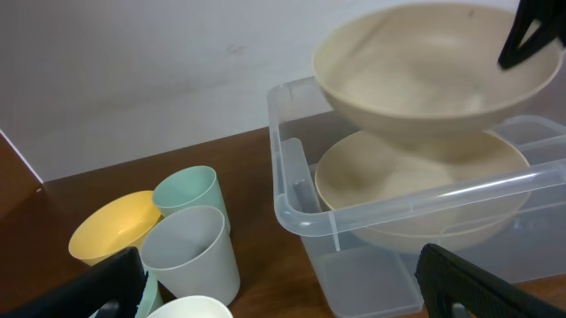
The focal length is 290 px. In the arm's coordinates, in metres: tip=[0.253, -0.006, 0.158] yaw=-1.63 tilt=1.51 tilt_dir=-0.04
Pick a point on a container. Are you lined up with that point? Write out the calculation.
Container: pixel (364, 272)
Spot straight below the gripper: below the picture
Gap right in the picture: about 0.036 m
Gap up in the picture: about 0.072 m
Picture right, in the arm's axes = (cos(yaw), sin(yaw)) = (cos(-1.63), sin(-1.63)) = (-0.059, -0.998)
Picture up, in the arm's axes = (-sin(yaw), cos(yaw)) = (0.998, -0.059)
Move = gap right * picture right + gap up * picture up = 0.036 * (-0.059, -0.998) + 0.072 * (0.998, -0.059) = (0.070, -0.040) m
New position = tip + move = (0.253, -0.006) + (0.070, -0.040) = (0.323, -0.046) m
Length of the move = sqrt(0.070^2 + (-0.040)^2) = 0.081 m
Lined up (within 0.02 m)? 0.081 >= 0.02, so no
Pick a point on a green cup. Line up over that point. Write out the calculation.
Green cup: pixel (189, 189)
Spot straight below the gripper: below the picture
Gap right in the picture: about -0.147 m
Gap up in the picture: about 0.229 m
Picture right, in the arm's axes = (cos(yaw), sin(yaw)) = (cos(-1.63), sin(-1.63)) = (-0.059, -0.998)
Picture up, in the arm's axes = (-sin(yaw), cos(yaw)) = (0.998, -0.059)
Move = gap right * picture right + gap up * picture up = -0.147 * (-0.059, -0.998) + 0.229 * (0.998, -0.059) = (0.237, 0.133) m
New position = tip + move = (0.253, -0.006) + (0.237, 0.133) = (0.490, 0.127) m
Length of the move = sqrt(0.237^2 + 0.133^2) = 0.272 m
Already lined up (within 0.02 m)? 0.272 >= 0.02, so no
